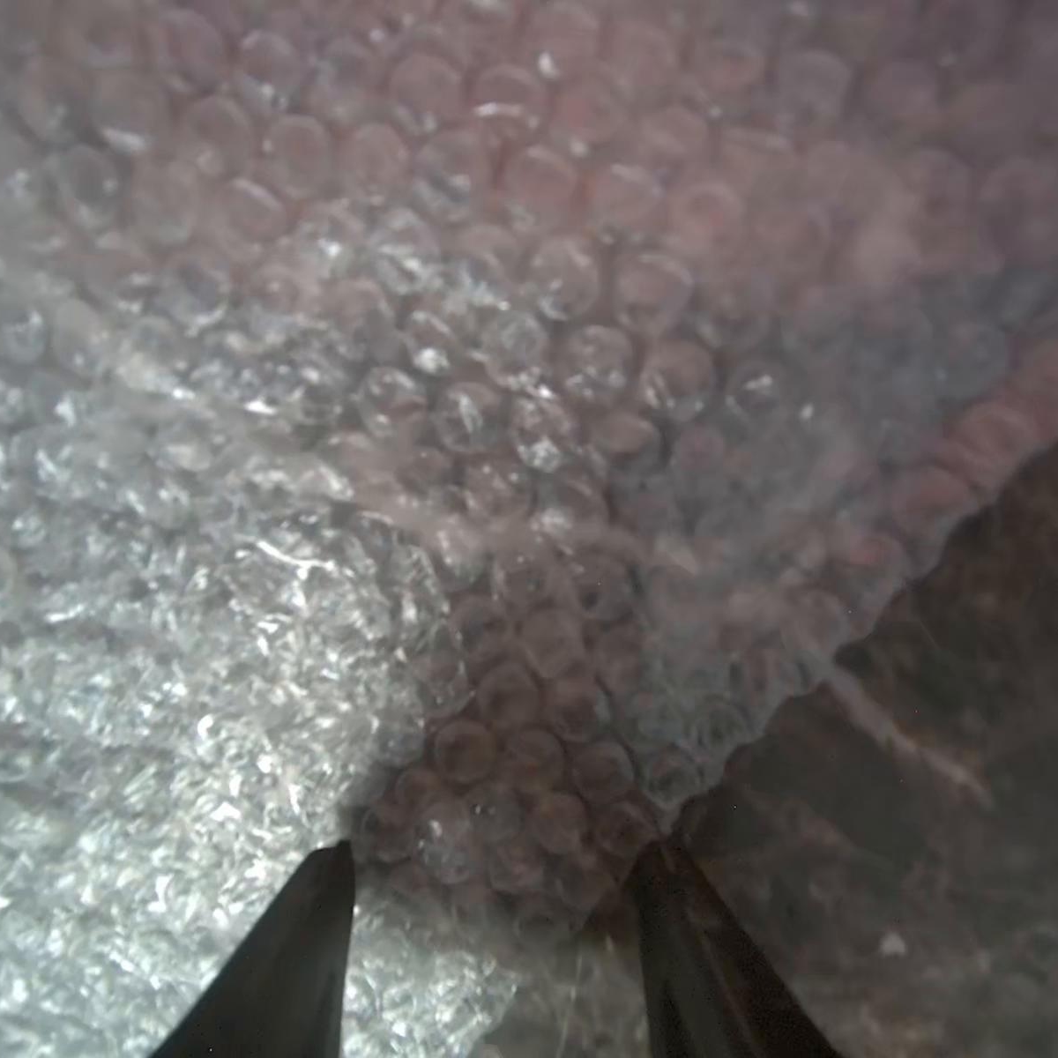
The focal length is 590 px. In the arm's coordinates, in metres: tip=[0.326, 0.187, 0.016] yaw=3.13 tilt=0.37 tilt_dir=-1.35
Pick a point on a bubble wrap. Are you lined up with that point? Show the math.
Bubble wrap: pixel (291, 413)
Spot straight below the gripper: (493, 872)
Offset right in the image: about -0.032 m
Offset up in the image: about 0.069 m
Image right, in the arm's axes = (cos(yaw), sin(yaw)) = (cos(3.13), sin(3.13)) = (-1.000, 0.012)
Image up, in the arm's axes = (-sin(yaw), cos(yaw)) = (-0.012, -1.000)
Move = offset right * image right + offset up * image up = -0.032 * (-1.000, 0.012) + 0.069 * (-0.012, -1.000) = (0.031, -0.069) m
Goal = tip + move = (0.326, 0.187) + (0.031, -0.069) = (0.357, 0.118) m
Distance to move = sqrt(0.031^2 + (-0.069)^2) = 0.076 m
Lined up (within 0.02 m)? 0.076 >= 0.02, so no
